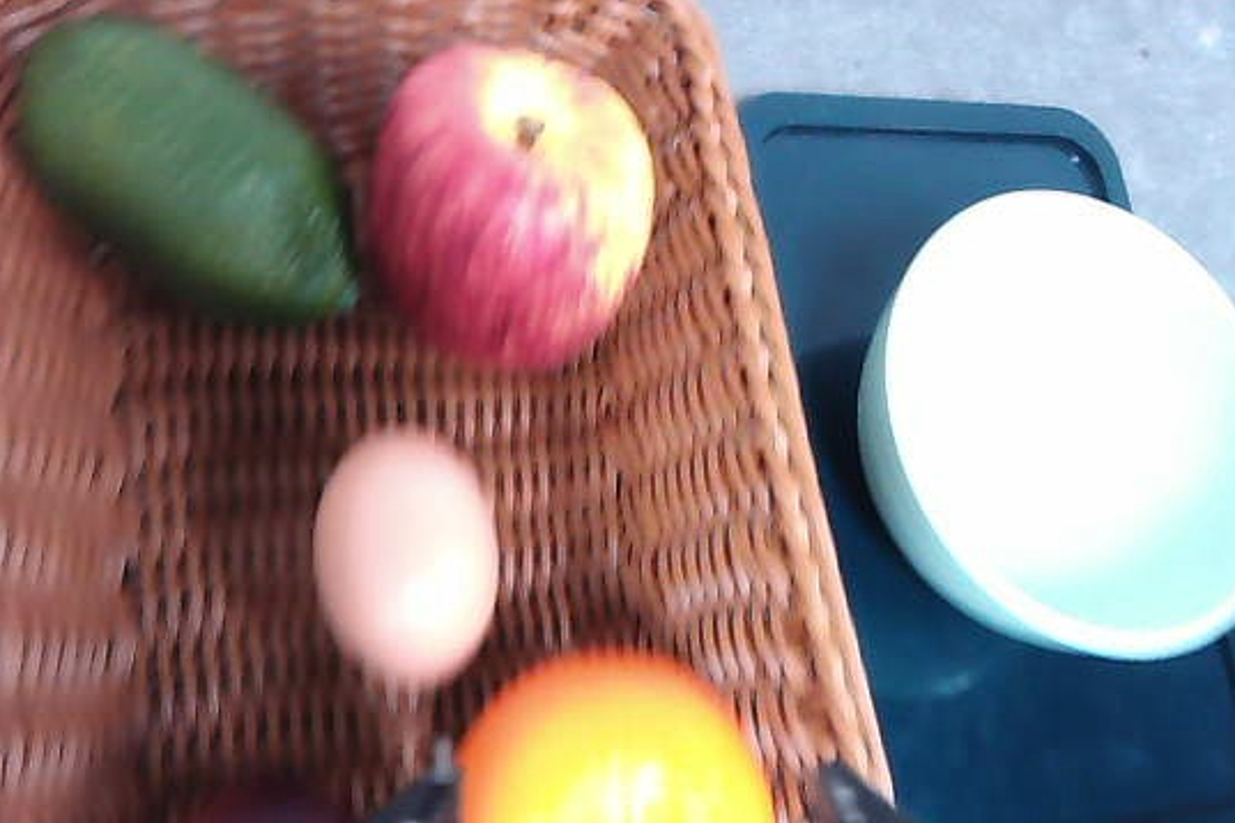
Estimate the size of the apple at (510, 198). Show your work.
Real size ≈ 7.5 cm
Opposite edges: (468, 358), (548, 58)
Size in pixels = √((548 - 468)² + (358 - 58)²) = 310 px
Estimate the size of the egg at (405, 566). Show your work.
Real size ≈ 6.1 cm
Opposite edges: (405, 431), (405, 686)
Size in pixels = 686 - 431 = 255 px
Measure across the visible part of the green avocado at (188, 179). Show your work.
Real size ≈ 4.9 cm
Opposite edges: (129, 259), (255, 92)
Size in pixels = √((255 - 129)² + (259 - 92)²) = 209 px
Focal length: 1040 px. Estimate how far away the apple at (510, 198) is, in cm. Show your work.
Distance = focal length · real size / size in pixels = 1040 · 7.5 / 310 = 25.2 cm
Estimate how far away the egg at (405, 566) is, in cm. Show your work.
Distance = focal length · real size / size in pixels = 1040 · 6.1 / 255 = 24.9 cm
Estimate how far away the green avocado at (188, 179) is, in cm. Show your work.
Distance = focal length · real size / size in pixels = 1040 · 4.9 / 209 = 24.4 cm
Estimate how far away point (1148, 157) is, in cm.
42.2
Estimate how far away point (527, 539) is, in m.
0.29
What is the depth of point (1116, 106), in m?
0.42
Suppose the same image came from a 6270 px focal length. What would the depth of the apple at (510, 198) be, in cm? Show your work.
Distance = focal length · real size / size in pixels = 6270 · 7.5 / 310 = 151.7 cm
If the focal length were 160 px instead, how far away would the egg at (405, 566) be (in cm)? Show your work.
Distance = focal length · real size / size in pixels = 160 · 6.1 / 255 = 3.8 cm
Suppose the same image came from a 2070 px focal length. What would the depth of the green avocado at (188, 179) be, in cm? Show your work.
Distance = focal length · real size / size in pixels = 2070 · 4.9 / 209 = 48.5 cm
